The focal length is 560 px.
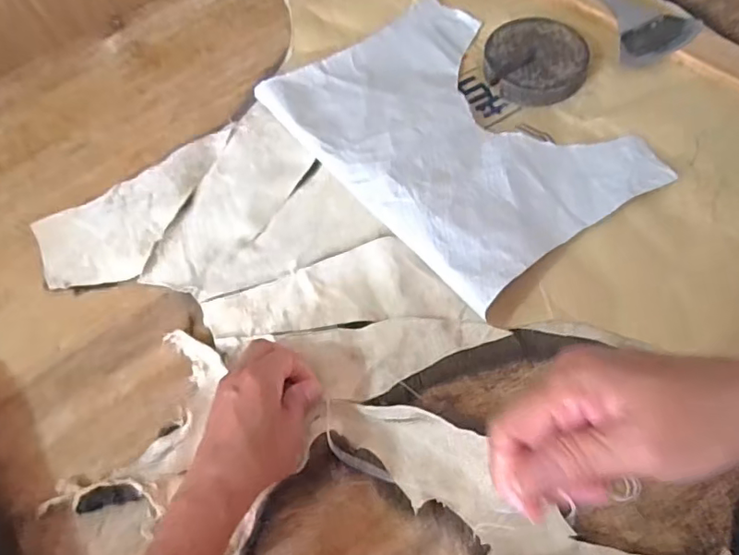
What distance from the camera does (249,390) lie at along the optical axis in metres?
0.362

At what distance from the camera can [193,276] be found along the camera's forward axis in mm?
478

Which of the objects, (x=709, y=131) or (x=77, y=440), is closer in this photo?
(x=77, y=440)

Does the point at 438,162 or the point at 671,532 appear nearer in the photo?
the point at 671,532

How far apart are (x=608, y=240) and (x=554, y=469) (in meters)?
0.278

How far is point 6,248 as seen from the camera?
1.709 ft

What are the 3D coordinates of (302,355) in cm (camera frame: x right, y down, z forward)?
(-4.9, 6.0, 43.2)

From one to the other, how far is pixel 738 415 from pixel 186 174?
46.6cm

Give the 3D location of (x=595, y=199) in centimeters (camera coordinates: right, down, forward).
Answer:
(18.7, -6.3, 45.4)

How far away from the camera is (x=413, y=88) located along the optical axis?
21.14 inches

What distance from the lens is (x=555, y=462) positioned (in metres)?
0.213

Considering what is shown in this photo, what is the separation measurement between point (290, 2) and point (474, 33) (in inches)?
7.59

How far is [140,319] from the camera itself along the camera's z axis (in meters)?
0.473

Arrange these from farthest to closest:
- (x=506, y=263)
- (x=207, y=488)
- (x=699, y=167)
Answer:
(x=699, y=167), (x=506, y=263), (x=207, y=488)

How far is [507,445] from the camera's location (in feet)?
0.711

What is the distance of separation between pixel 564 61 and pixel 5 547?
57.8cm

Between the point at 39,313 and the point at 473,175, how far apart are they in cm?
37.0

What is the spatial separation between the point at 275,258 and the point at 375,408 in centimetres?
15.8

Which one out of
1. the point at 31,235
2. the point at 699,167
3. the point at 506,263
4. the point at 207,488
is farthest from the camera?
the point at 31,235

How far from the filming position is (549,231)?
438 millimetres

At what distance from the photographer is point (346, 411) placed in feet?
1.308

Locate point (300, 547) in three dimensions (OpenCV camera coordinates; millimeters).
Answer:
(-45, 182, 370)

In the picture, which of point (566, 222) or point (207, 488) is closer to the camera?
point (207, 488)
